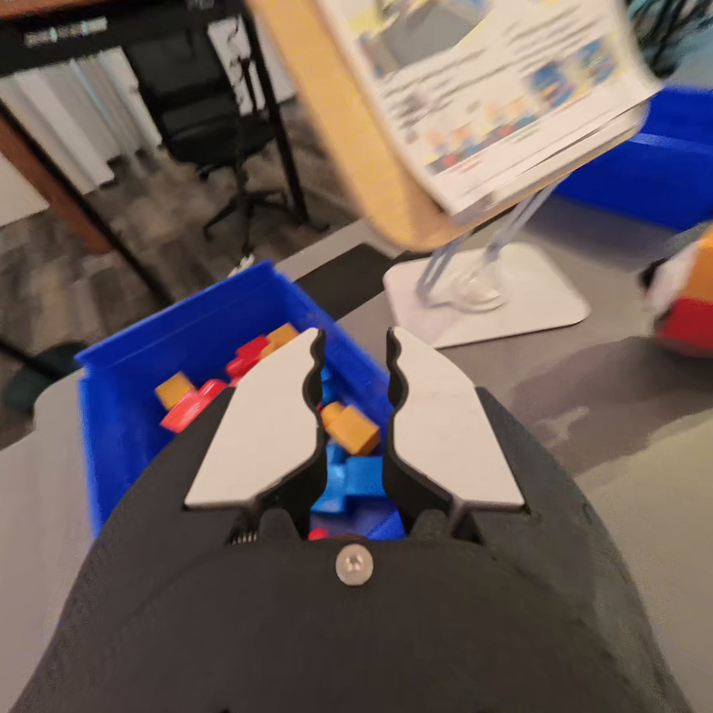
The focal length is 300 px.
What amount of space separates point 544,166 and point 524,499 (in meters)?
0.266

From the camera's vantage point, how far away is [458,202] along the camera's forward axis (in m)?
0.209

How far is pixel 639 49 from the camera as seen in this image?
9.860 ft

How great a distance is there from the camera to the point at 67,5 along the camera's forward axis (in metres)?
0.845

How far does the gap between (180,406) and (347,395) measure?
161 mm

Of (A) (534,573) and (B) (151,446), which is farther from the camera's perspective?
(B) (151,446)

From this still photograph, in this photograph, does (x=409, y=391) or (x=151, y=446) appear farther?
(x=151, y=446)

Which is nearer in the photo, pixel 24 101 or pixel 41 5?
pixel 41 5

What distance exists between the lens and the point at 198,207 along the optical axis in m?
2.384

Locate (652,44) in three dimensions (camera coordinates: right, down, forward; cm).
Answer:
(299.5, -316.4, 302.9)

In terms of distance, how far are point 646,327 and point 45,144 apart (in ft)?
13.431

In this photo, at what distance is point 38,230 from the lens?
2507 mm

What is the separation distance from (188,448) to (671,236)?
2.055 feet

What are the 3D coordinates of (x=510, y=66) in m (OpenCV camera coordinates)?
(0.125, -0.236, 0.243)

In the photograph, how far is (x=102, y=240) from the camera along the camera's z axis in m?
2.041

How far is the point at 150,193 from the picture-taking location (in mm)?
2669

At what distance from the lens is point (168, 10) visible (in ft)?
3.230
